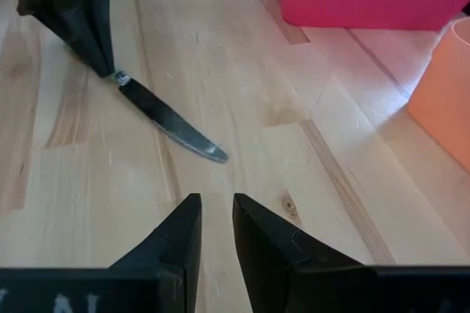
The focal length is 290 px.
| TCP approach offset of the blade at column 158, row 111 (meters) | 0.138 |
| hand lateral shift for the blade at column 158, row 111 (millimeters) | 40 to the left |
